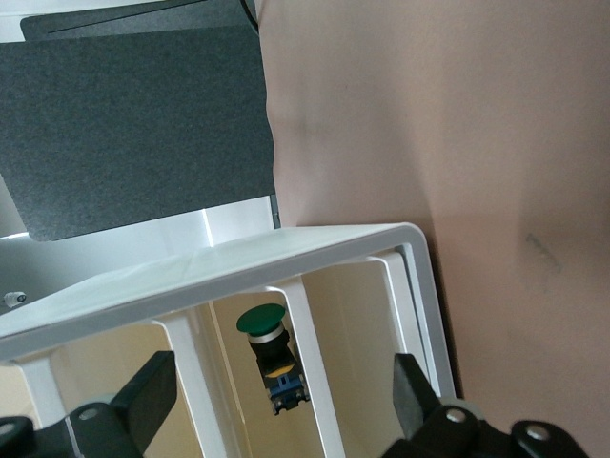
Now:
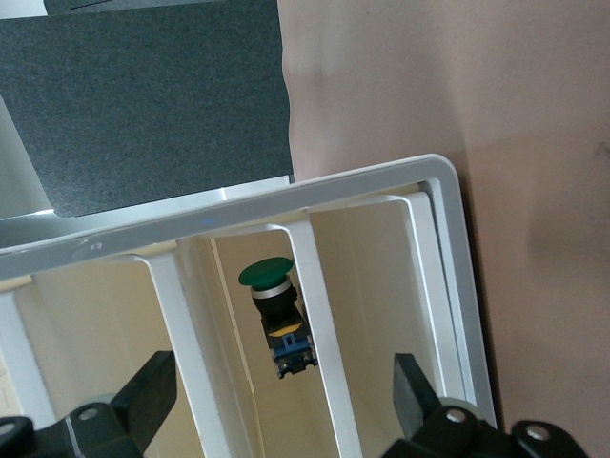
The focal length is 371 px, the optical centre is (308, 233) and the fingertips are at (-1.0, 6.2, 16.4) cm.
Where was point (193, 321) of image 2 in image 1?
[202, 372]
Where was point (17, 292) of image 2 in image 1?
[51, 357]
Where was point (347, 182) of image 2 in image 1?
[334, 250]
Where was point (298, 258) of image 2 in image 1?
[293, 315]
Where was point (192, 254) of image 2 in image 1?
[197, 312]
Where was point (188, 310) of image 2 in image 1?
[199, 363]
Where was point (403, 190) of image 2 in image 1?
[381, 252]
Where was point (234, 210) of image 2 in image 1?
[238, 279]
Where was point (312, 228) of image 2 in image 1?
[304, 287]
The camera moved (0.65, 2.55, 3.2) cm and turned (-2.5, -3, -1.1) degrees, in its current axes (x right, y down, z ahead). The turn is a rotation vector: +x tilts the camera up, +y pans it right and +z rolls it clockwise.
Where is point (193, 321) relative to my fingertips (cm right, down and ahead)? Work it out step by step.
Match in image 1: (202, 372)
Lens distortion: small
Without the rotation = (202, 372) rotated by (2.5, 3, 1.1) degrees = (222, 350)
Disparity in x = 222 − 193 = 29 px
Pixels from centre = 222 − 308 = -86 px
Depth = (focal length × move right − pixels from centre × move ahead) ÷ disparity = (371 × 0.65 − (-86) × 3.2) ÷ 29 = (241.15 − (-275.2)) ÷ 29 = 516.35 ÷ 29 = 17.8 cm
Right of the camera = (x − centre x) × depth ÷ focal length = (193 − 308) × 17.8 ÷ 371 = -5.5 cm
Down from the camera = (y − centre y) × depth ÷ focal length = (321 − 233) × 17.8 ÷ 371 = 4.2 cm
Offset = (right, down, depth) − fingertips = (-5.5, 4.2, 17.8) − (-1.0, 6.2, 16.4) = (-4.5, -2.0, 1.4) cm
Between the fingers? no
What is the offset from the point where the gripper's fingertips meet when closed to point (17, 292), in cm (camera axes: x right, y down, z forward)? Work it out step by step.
Match in image 1: (51, 357)
Lens distortion: small
Without the rotation = (51, 357) rotated by (2.5, 3, 1.1) degrees = (80, 331)
Disparity in x = 80 − 17 = 63 px
Pixels from centre = 80 − 308 = -228 px
Depth = (focal length × move right − pixels from centre × move ahead) ÷ disparity = (371 × 0.65 − (-228) × 3.2) ÷ 63 = (241.15 − (-729.6)) ÷ 63 = 970.75 ÷ 63 = 15.4 cm
Right of the camera = (x − centre x) × depth ÷ focal length = (17 − 308) × 15.4 ÷ 371 = -12.1 cm
Down from the camera = (y − centre y) × depth ÷ focal length = (292 − 233) × 15.4 ÷ 371 = 2.4 cm
Offset = (right, down, depth) − fingertips = (-12.1, 2.4, 15.4) − (-1.0, 6.2, 16.4) = (-11.1, -3.8, -1.0) cm
Between the fingers? no
